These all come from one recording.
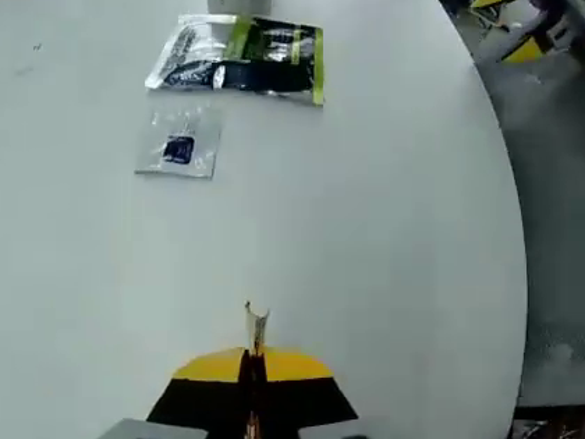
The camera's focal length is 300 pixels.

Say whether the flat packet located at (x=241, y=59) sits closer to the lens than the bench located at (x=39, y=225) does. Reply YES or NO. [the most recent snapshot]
NO
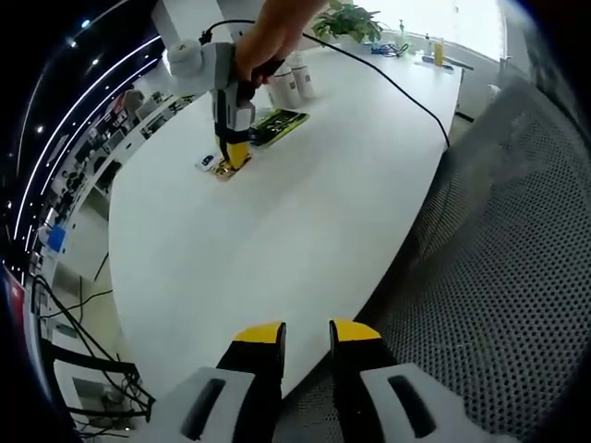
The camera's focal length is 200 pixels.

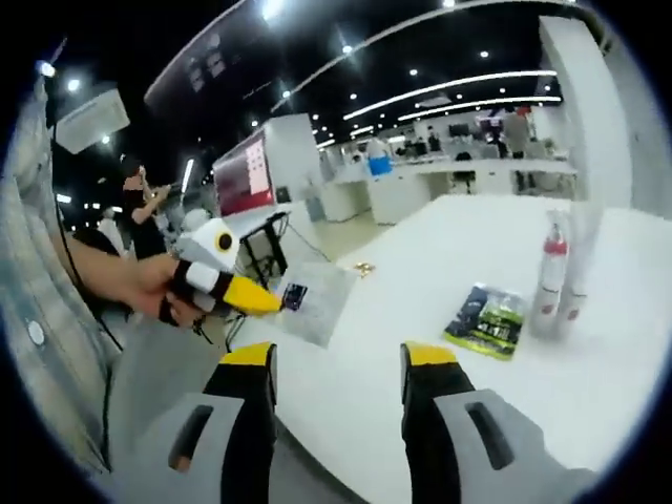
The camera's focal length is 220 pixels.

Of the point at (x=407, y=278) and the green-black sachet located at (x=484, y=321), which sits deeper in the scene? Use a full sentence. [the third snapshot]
Of the two, the point at (x=407, y=278) and the green-black sachet located at (x=484, y=321), the farther is the point at (x=407, y=278).
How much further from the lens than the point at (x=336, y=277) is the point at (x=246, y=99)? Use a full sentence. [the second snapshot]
The front-to-back separation from the point at (x=336, y=277) back to the point at (x=246, y=99) is 3.8 centimeters.
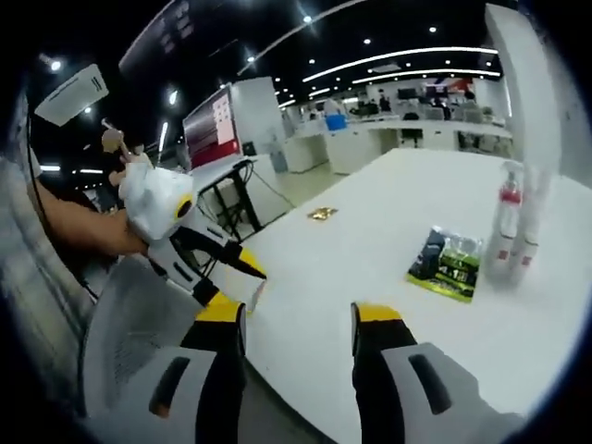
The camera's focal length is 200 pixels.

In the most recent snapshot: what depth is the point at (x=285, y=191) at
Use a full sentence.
The range from the camera to the point at (x=285, y=191) is 319.6 centimeters.
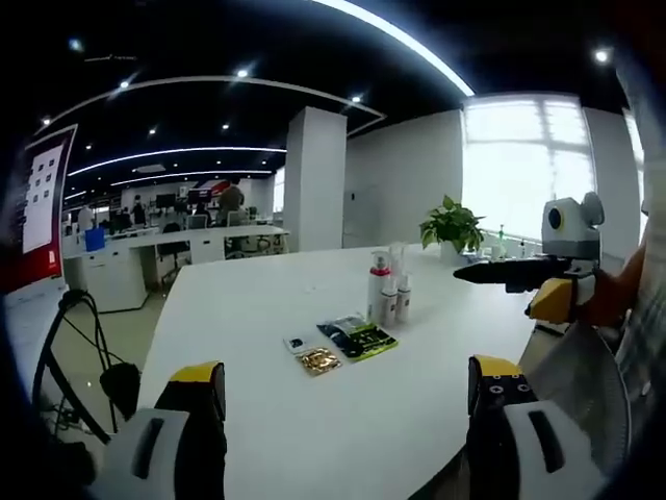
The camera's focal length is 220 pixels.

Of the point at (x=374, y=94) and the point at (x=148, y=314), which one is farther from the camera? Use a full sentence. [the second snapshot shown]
Between the point at (x=374, y=94) and the point at (x=148, y=314), the one that lies farther from the camera is the point at (x=374, y=94).
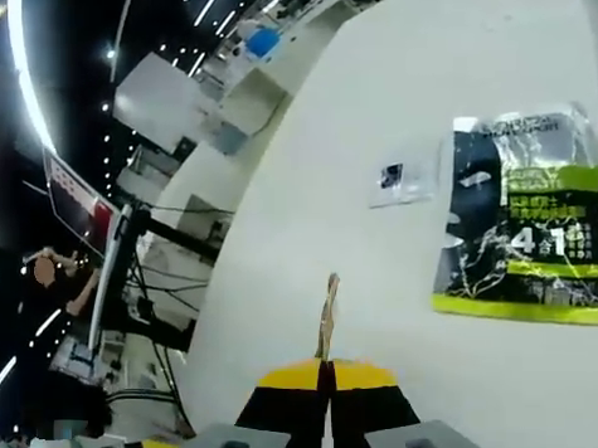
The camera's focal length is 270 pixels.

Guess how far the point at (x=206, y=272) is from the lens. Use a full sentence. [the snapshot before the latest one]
From where the picture was taken, the point at (x=206, y=272) is about 83.1 centimeters away.
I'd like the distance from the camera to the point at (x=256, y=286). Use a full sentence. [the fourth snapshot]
The camera is separated from the point at (x=256, y=286) by 33.7 centimeters.
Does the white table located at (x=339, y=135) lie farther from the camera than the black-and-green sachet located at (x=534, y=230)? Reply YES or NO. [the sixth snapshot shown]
YES
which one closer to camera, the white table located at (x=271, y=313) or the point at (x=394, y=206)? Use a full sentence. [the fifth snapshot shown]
Comparing how far the white table located at (x=271, y=313) and the point at (x=394, y=206) are from the camera, the nearer is the white table located at (x=271, y=313).
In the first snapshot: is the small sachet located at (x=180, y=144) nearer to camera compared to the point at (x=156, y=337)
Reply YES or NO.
NO
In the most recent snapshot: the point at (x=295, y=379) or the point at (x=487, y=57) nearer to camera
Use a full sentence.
Weighing the point at (x=295, y=379) against the point at (x=487, y=57) for camera distance, the nearer is the point at (x=295, y=379).
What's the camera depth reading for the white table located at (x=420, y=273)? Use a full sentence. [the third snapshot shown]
Relative to the camera, the white table located at (x=420, y=273) sits at a depth of 47.0 centimeters.
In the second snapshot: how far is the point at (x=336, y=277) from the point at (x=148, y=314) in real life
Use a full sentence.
The actual distance between the point at (x=148, y=314) and the point at (x=336, y=277) is close to 24.3 centimeters.
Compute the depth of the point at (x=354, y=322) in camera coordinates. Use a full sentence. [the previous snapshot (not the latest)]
Seen from the camera, the point at (x=354, y=322) lies at a depth of 49.7 centimeters.
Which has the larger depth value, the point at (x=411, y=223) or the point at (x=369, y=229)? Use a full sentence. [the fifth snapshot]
Seen from the camera, of the point at (x=411, y=223) and the point at (x=369, y=229) the further one is the point at (x=369, y=229).
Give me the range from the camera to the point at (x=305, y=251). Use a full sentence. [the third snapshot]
The estimated depth of the point at (x=305, y=251) from the camera is 229.0 centimeters.
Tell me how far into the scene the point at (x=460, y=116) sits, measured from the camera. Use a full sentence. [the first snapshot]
The distance between the lens and the point at (x=460, y=116) is 27.3 centimeters.
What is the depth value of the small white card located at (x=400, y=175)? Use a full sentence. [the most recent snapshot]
Looking through the camera, the small white card located at (x=400, y=175) is about 22.0 centimeters away.
